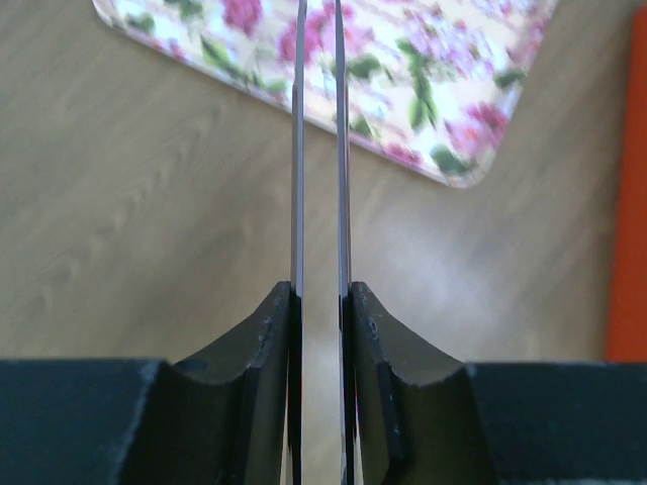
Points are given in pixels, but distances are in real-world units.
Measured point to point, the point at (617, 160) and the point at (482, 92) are 12.0 cm apart.
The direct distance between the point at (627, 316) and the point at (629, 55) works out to 20.9 cm.
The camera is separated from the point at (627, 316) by 27.6 cm.
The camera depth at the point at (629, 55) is 31.4 cm.
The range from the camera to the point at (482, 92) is 29.6 cm.
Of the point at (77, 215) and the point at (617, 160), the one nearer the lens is the point at (77, 215).
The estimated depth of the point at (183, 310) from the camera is 26.6 cm.
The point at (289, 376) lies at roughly 12.3 cm from the camera.
